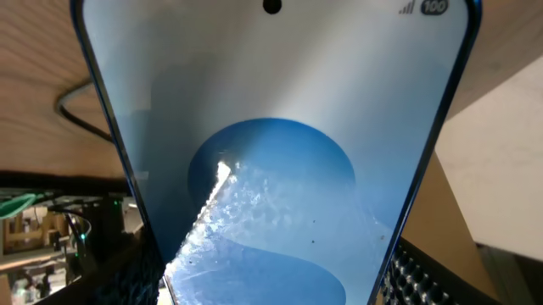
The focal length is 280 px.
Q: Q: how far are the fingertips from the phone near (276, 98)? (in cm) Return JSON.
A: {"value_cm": 5.6}
